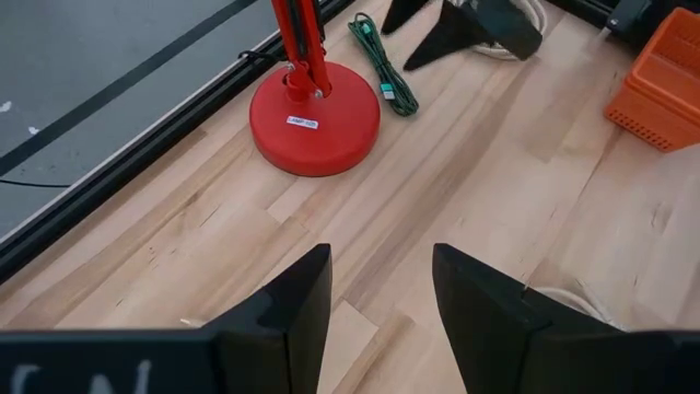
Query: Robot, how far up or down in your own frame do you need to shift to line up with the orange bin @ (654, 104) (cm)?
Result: That's 2.3 centimetres up, gripper frame.
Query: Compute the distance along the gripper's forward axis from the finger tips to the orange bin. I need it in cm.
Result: It's 30.4 centimetres.
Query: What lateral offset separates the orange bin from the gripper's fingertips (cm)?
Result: 32.2 centimetres to the right.
